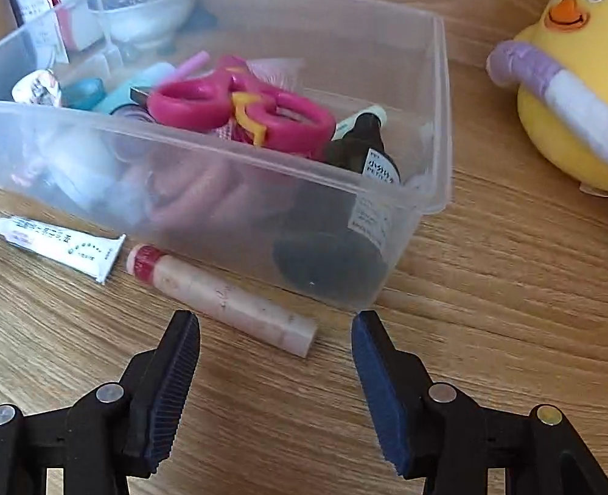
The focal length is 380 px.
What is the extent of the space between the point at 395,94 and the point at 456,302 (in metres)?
0.139

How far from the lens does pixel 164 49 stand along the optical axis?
9.60 inches

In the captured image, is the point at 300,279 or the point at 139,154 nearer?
the point at 139,154

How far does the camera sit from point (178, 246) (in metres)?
0.155

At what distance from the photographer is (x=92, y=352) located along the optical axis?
132mm

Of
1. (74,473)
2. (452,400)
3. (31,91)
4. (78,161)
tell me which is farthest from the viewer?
(31,91)

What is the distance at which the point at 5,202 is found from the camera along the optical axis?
0.573 ft

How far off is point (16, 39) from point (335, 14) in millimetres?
205

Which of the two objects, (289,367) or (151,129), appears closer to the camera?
(151,129)

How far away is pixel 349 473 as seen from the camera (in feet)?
0.373

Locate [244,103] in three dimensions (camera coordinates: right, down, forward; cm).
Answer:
(-1.7, -4.3, 10.7)

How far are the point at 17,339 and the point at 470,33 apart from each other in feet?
1.254

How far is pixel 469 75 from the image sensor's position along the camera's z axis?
0.921 feet

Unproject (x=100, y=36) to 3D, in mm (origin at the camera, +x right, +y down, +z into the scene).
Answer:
(-163, -170, 238)

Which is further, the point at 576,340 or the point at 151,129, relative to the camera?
the point at 576,340

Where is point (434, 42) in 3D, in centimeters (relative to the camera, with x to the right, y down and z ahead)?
(6.3, -9.4, 15.0)

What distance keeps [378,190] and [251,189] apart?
38mm

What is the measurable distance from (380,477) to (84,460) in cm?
9.9

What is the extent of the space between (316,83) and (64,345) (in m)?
0.214

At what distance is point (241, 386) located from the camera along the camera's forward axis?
0.131 metres

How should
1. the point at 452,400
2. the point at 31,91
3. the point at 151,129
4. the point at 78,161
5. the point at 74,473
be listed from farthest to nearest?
the point at 31,91, the point at 78,161, the point at 151,129, the point at 452,400, the point at 74,473

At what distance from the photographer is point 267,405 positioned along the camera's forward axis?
12.7cm

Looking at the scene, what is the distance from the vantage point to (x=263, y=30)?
0.696 ft
